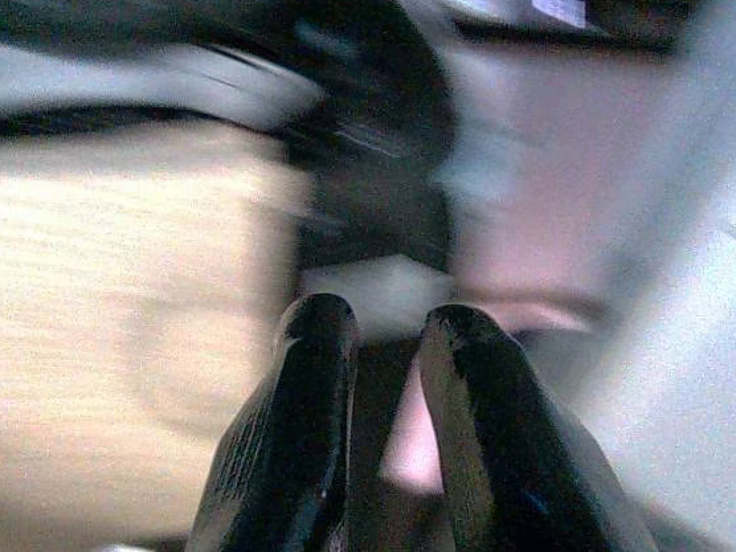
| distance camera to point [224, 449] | 0.066 meters |
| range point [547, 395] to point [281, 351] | 0.037 meters |
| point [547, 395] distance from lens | 0.072 meters |
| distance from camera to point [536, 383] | 0.073 meters |
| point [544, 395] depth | 0.071 meters |
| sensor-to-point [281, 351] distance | 0.079 meters |
